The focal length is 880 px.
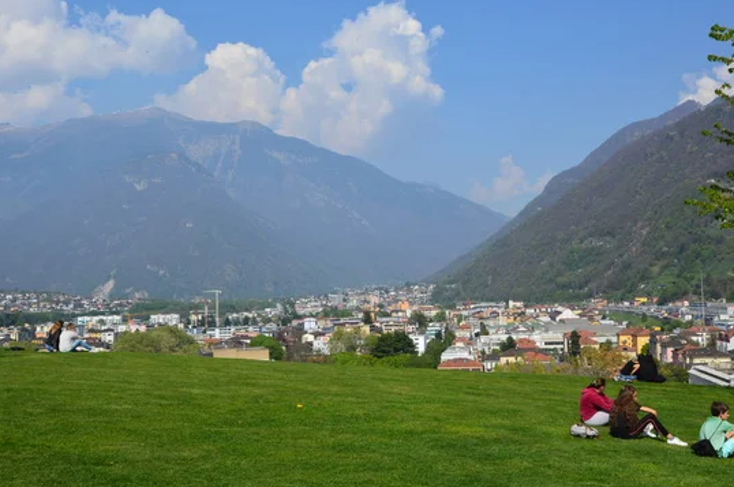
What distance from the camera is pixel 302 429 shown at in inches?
494

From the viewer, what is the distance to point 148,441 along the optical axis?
11.3m

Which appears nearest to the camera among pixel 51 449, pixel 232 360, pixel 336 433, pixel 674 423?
pixel 51 449

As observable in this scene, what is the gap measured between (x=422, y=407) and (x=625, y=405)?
3.60m

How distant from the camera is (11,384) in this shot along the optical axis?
50.2ft

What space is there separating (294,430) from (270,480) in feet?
10.0

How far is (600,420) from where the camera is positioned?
44.8 feet

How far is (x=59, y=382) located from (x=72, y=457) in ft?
19.6

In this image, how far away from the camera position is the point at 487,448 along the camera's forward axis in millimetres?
11698

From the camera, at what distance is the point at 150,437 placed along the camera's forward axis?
11516 mm

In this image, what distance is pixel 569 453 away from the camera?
11551mm

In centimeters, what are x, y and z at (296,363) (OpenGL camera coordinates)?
(-200, -342, -2497)

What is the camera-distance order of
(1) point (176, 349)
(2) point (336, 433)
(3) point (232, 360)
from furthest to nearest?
(1) point (176, 349)
(3) point (232, 360)
(2) point (336, 433)

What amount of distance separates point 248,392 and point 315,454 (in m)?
5.32

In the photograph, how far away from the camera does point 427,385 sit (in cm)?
1911

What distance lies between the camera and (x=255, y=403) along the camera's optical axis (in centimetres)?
1458

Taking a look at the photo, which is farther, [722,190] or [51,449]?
[722,190]

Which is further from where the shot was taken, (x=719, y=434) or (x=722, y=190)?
(x=722, y=190)

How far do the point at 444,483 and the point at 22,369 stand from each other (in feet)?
37.7

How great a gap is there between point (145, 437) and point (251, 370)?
9.17 metres

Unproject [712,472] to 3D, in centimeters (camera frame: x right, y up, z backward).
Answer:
(426, -282, -1076)

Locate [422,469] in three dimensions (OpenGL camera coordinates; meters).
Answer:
(0.64, -2.62, -10.13)

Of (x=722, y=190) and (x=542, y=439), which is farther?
(x=722, y=190)
